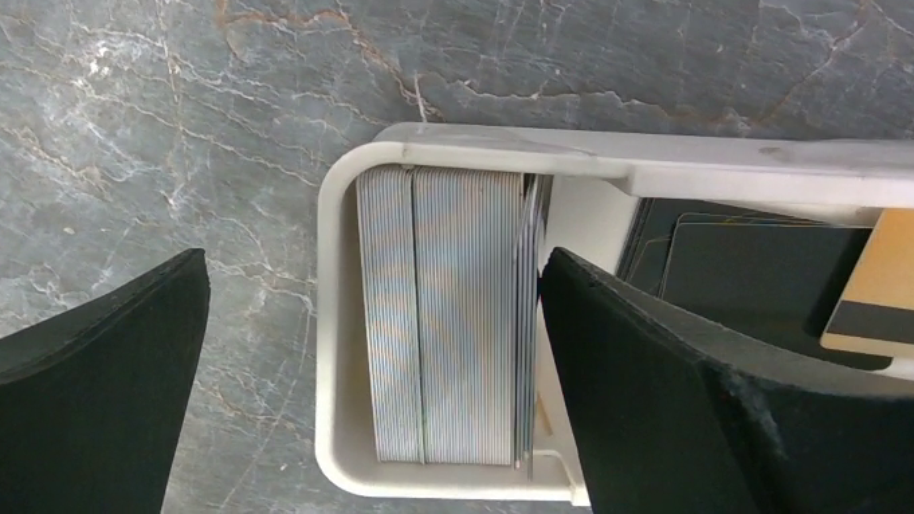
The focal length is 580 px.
Operator: In this image, how far are the gripper's fingertips from the white tray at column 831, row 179? A rough figure will do. Answer in a sentence.
Robot: The white tray lies roughly 0.11 m from the fingertips.
